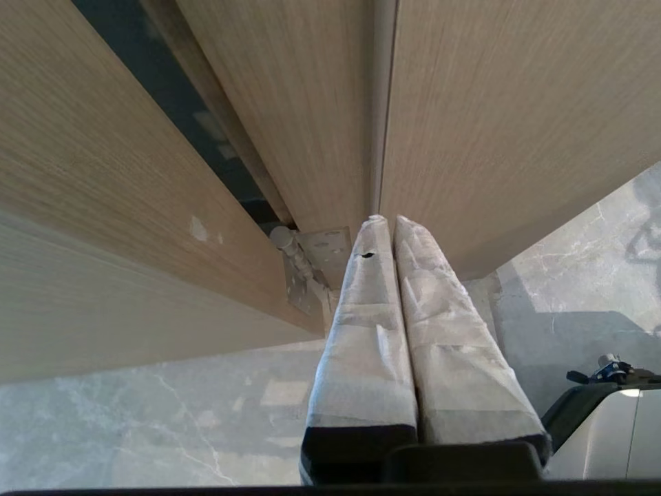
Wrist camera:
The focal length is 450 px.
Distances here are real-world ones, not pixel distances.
Prompt: Based on this photo, what's the distance between point 332,105 and point 274,54? Roughly is fine.
Response: roughly 39 millimetres

Prompt: From the camera, how far is point 225,468? Roughly is fine.
Response: roughly 653 millimetres

Prompt: What is the direct line distance between point 201,207 and point 498,184? Roughly is fine.
Response: roughly 174 millimetres

Prompt: What's the distance from my viewpoint to point 201,207? Roughly is fine.
Response: roughly 179 millimetres

Prompt: What's the spatial distance between point 225,468 and point 518,43? Roughly is fine.
Response: roughly 678 millimetres

